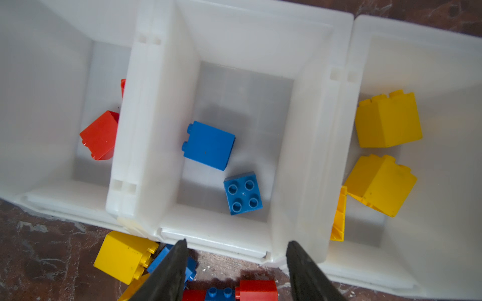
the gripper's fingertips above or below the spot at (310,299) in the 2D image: above
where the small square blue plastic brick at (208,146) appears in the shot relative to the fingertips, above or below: above
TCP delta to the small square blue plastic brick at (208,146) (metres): left: 0.022 / up: 0.024 / forward: 0.073
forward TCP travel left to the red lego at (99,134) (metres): 0.099
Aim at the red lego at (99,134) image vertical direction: up
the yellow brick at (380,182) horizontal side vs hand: right
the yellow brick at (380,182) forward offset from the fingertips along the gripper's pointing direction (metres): 0.056
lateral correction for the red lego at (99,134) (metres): left: 0.135
